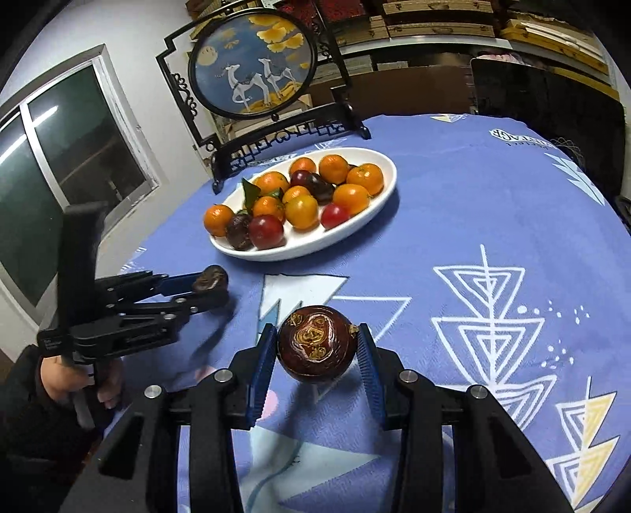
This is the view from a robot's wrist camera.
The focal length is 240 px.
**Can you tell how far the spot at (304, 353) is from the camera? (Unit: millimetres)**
around 109 mm

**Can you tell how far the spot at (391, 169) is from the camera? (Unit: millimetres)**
around 269 mm

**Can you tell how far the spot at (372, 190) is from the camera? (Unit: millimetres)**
around 267 mm

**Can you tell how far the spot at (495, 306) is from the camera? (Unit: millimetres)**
around 146 mm

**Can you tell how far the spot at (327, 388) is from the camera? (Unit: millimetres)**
around 150 mm

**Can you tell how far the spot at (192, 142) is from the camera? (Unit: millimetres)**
around 1268 mm

